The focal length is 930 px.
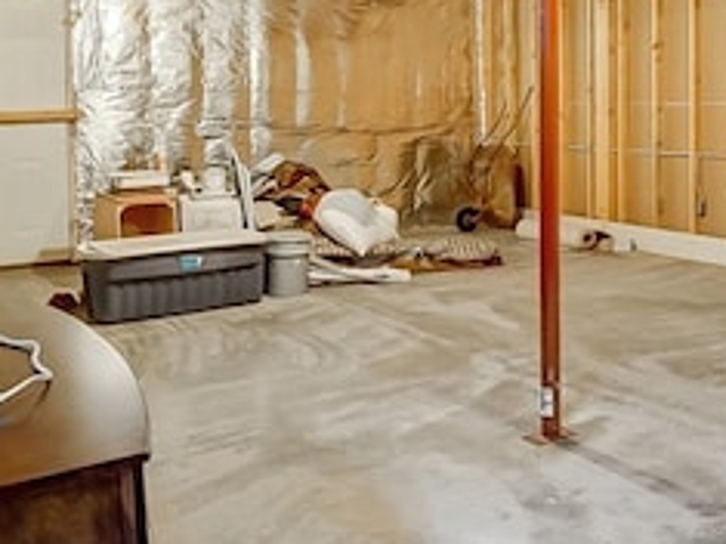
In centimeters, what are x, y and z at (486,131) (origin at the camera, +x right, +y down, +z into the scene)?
(128, -145, 938)

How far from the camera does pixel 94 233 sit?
778cm

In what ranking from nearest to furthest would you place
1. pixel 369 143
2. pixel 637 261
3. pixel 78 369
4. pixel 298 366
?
1. pixel 78 369
2. pixel 298 366
3. pixel 637 261
4. pixel 369 143

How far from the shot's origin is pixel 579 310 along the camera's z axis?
555 centimetres

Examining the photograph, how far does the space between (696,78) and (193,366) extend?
4447 mm

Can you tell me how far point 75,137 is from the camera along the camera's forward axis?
25.4 ft

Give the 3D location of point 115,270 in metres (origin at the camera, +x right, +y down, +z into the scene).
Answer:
(-1.35, -0.05, 5.82)

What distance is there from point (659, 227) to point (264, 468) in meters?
5.12

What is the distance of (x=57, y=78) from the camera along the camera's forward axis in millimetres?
7663

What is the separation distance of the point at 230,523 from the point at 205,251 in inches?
122

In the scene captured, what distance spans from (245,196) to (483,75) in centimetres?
322

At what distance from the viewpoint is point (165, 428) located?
4.00 meters

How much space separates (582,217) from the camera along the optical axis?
27.6 ft

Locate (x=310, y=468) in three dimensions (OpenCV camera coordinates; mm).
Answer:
(-146, 661, 3461)

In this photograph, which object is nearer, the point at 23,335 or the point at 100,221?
the point at 23,335

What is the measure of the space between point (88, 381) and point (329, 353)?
9.92 ft

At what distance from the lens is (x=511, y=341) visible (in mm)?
4909

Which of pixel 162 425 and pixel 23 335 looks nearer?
pixel 23 335

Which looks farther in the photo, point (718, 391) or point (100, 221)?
point (100, 221)

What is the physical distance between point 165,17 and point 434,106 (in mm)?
2653

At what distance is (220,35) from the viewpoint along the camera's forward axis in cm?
812

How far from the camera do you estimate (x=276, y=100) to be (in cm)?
846

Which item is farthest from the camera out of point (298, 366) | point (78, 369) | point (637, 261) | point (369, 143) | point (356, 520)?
point (369, 143)
